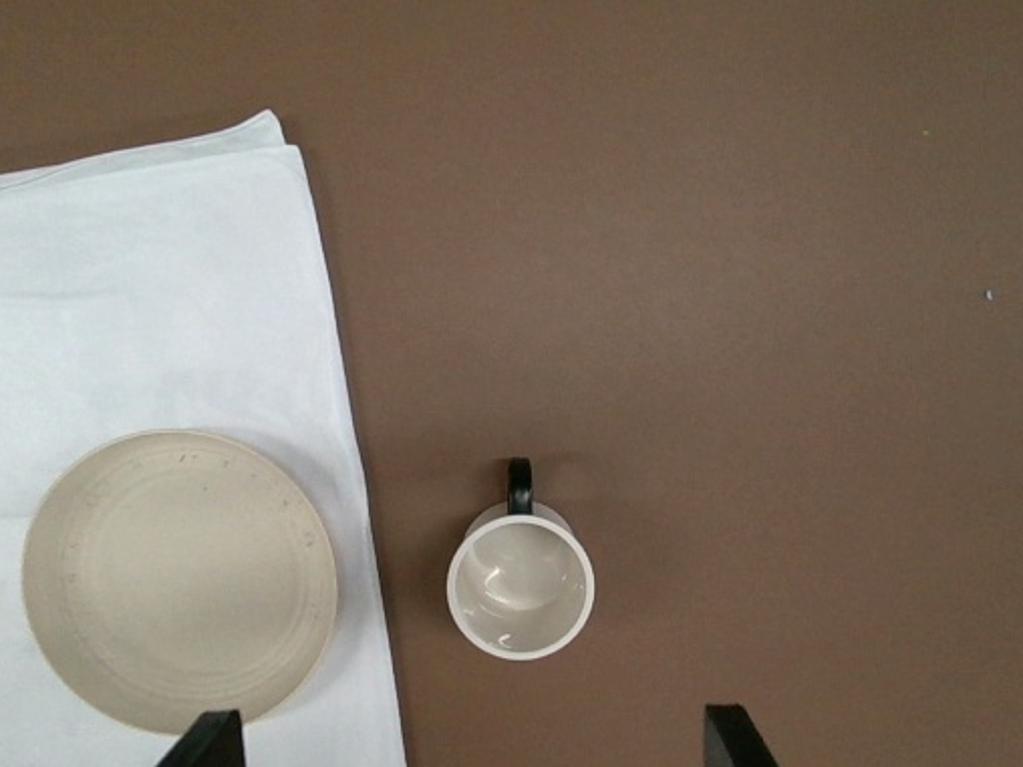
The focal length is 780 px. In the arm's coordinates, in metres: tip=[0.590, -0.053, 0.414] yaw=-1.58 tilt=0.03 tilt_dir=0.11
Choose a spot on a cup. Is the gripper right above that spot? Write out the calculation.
Cup: at (518, 584)
Going straight down, the gripper lands at: (507, 479)
Gap right in the picture ≈ 0.006 m
Gap up in the picture ≈ -0.086 m
Picture right, in the arm's axes = (cos(yaw), sin(yaw)) = (cos(-1.58), sin(-1.58)) = (-0.009, -1.000)
Picture up, in the arm's axes = (-sin(yaw), cos(yaw)) = (1.000, -0.009)
Move = gap right * picture right + gap up * picture up = 0.006 * (-0.009, -1.000) + (-0.086) * (1.000, -0.009) = (-0.086, -0.005) m
New position = tip + move = (0.590, -0.053) + (-0.086, -0.005) = (0.504, -0.058) m
Distance to move = sqrt((-0.086)^2 + (-0.005)^2) = 0.086 m
Lined up (within 0.02 m)? 0.086 >= 0.02, so no
